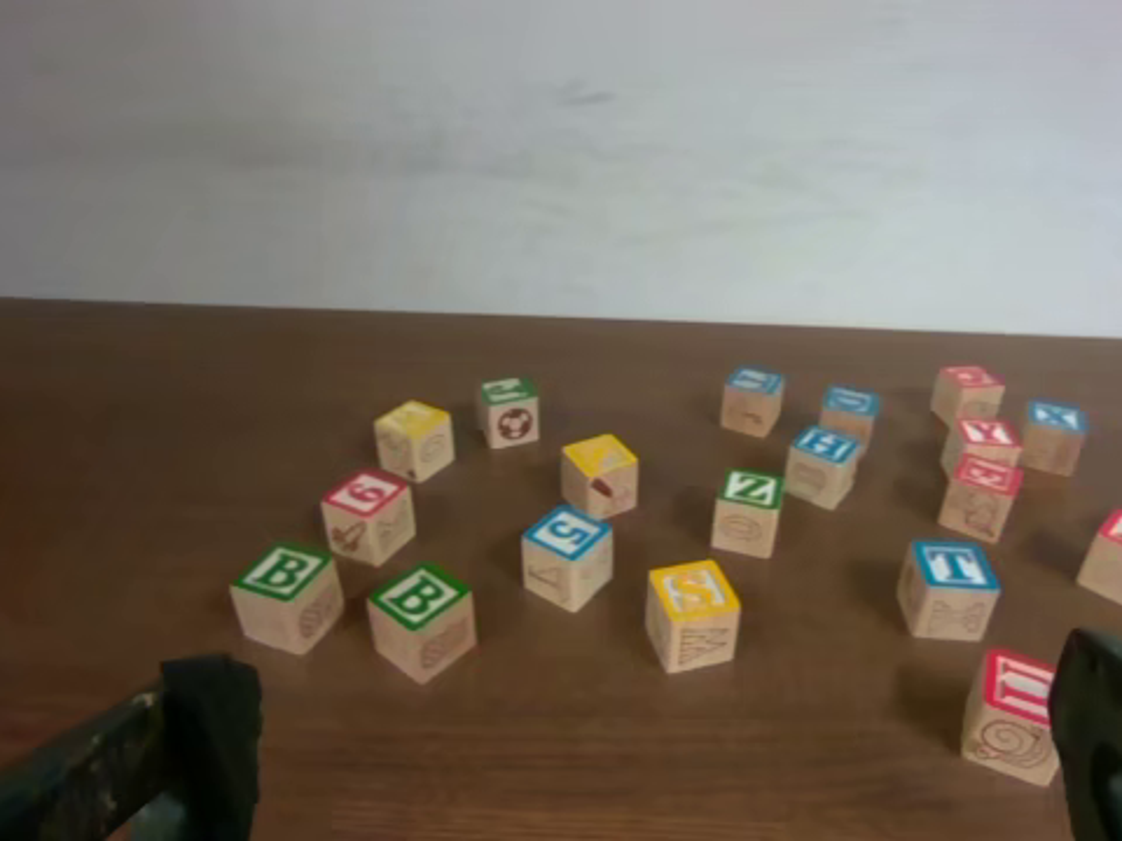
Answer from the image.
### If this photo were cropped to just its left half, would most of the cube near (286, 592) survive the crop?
yes

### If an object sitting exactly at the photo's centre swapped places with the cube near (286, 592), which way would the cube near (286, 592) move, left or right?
right

